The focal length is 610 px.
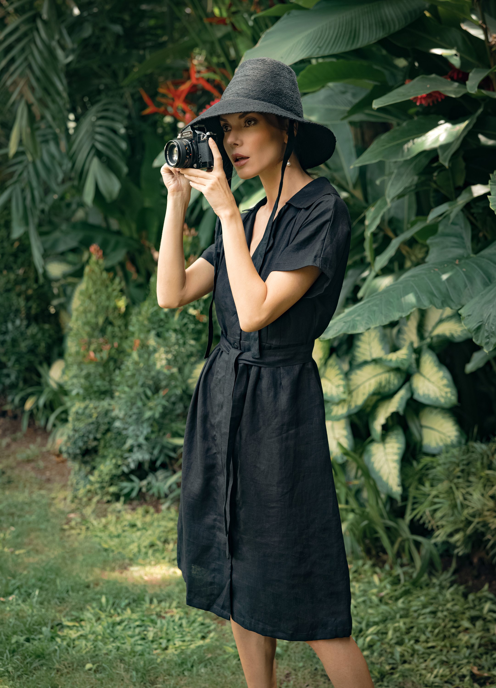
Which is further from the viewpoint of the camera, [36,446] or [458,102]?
[36,446]

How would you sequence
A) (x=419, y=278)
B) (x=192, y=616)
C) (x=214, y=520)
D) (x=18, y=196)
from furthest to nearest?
(x=18, y=196) > (x=192, y=616) > (x=419, y=278) > (x=214, y=520)

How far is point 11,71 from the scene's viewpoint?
3.63m

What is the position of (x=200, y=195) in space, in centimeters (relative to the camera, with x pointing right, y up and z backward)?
(-26, 79, -324)

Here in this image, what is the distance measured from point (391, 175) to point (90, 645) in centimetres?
211

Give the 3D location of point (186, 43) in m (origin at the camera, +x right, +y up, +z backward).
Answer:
(-0.34, 1.66, -3.35)

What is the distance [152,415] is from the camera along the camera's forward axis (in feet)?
11.4

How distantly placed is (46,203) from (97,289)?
44.0 inches

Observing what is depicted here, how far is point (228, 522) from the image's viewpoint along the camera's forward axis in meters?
1.42

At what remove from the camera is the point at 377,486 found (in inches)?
105

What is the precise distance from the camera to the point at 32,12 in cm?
374

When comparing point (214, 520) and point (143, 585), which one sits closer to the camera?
point (214, 520)

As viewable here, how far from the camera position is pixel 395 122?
2.58 m

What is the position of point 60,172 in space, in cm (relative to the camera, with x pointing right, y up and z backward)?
(-137, 126, -445)

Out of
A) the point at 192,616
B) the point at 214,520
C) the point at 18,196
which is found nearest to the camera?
the point at 214,520

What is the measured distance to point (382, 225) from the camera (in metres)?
2.79

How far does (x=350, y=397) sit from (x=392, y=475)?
1.28 ft

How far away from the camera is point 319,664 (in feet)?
7.10

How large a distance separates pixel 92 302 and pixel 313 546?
2.90 meters

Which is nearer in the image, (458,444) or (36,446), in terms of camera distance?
(458,444)

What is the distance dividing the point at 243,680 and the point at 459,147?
81.8 inches

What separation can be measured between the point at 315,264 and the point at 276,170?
30 centimetres

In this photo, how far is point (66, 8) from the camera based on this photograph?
4590 mm
